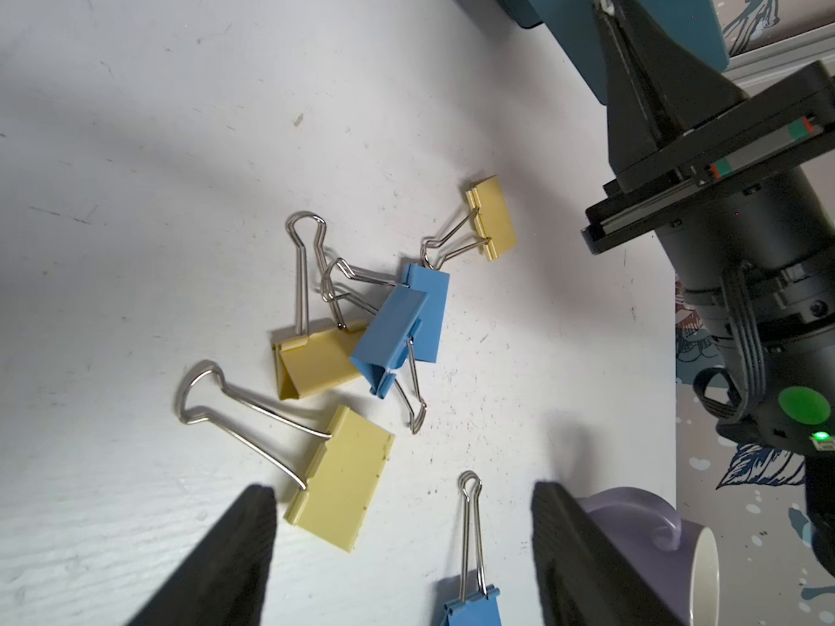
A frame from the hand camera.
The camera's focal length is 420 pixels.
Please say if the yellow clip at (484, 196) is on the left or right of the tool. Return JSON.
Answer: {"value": "right"}
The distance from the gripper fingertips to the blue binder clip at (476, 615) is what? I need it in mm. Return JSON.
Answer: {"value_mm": 225}
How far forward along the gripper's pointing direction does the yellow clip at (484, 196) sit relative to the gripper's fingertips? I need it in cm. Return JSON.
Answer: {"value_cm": 21.7}
